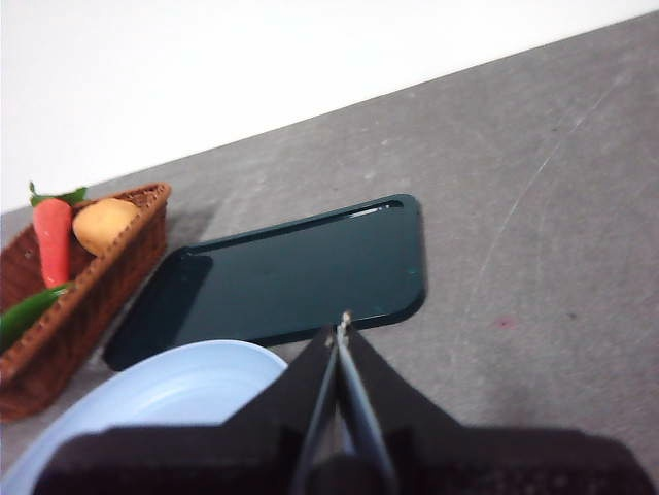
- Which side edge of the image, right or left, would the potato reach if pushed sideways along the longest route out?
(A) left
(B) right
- B
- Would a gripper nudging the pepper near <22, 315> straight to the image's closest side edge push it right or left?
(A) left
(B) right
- A
